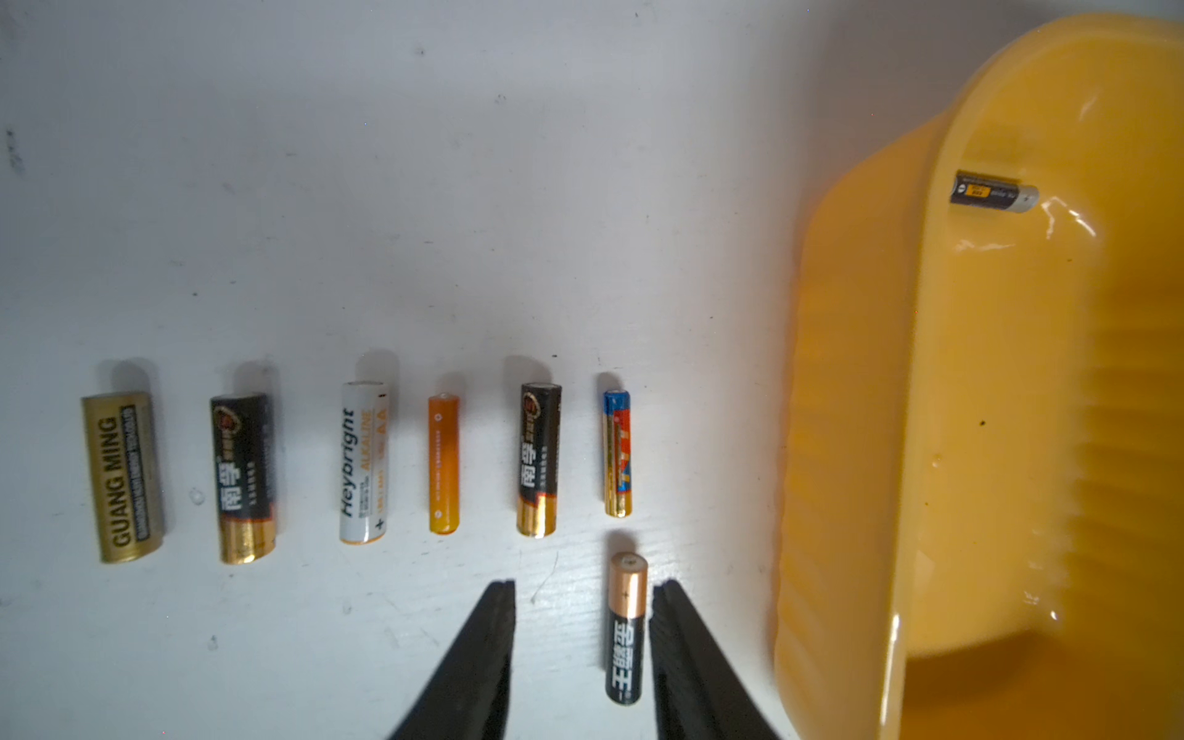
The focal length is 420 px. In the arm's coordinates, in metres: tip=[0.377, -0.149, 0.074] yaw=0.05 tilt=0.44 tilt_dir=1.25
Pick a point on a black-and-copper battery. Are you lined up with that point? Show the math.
Black-and-copper battery: pixel (627, 632)
Spot straight below the gripper: (562, 508)
Error right in the picture ≈ 0.023 m
Error up in the picture ≈ -0.043 m
Picture right, in the arm's axes = (cos(yaw), sin(yaw)) = (cos(0.05), sin(0.05)) = (0.999, 0.050)
Picture up, in the arm's axes = (-sin(yaw), cos(yaw)) = (-0.050, 0.999)
Move = error right × picture right + error up × picture up = 0.023 × (0.999, 0.050) + (-0.043) × (-0.050, 0.999) = (0.025, -0.042) m
New position = tip + move = (0.377, -0.149) + (0.025, -0.042) = (0.402, -0.191) m
Distance to move = √(0.025² + (-0.042)²) = 0.049 m
Lined up (within 0.02 m)? 0.049 ≥ 0.02, so no
